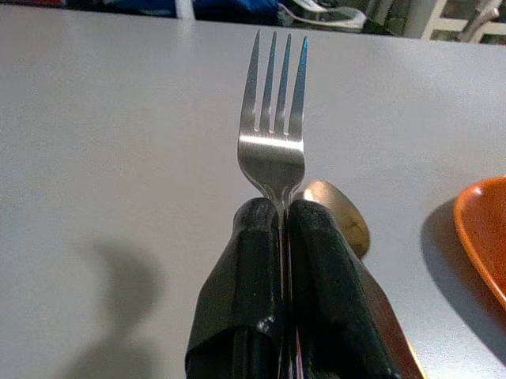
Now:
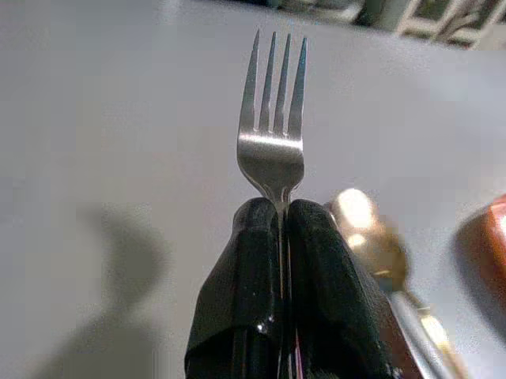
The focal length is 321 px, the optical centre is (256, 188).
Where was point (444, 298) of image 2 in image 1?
[402, 274]
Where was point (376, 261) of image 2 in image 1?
hidden
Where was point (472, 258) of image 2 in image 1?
[439, 241]
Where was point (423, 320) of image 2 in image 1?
hidden
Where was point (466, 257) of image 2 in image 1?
[433, 240]
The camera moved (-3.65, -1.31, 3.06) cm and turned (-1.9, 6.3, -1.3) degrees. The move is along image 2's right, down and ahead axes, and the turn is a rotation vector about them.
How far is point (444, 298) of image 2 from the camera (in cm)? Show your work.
Same point in image 1: (402, 274)
Lens distortion: small
Without the rotation = (402, 274) rotated by (1.9, -6.3, 1.3) degrees = (359, 262)
Disparity in x = 359 - 444 = -85 px
Pixels from centre = 359 - 256 = 103 px
Depth = (focal length · move right - pixels from centre · move ahead) / disparity = (321 · (-3.65) - 103 · 3.06) / (-85) = (-1171.65 - 315.18) / (-85) = -1486.83 / (-85) = 17.5 cm
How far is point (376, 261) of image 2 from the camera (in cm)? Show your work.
Same point in image 1: hidden, so can't triangulate
Depth ≈ 17.0 cm
